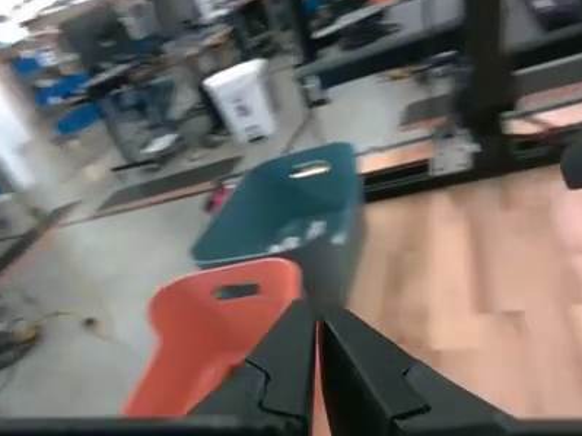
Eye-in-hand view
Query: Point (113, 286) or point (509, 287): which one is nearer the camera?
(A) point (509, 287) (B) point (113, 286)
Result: (A)
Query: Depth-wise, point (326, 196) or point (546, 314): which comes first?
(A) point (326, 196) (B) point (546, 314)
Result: (B)
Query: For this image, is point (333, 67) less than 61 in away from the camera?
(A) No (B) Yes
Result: (B)
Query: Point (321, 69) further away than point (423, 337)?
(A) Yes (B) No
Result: (A)
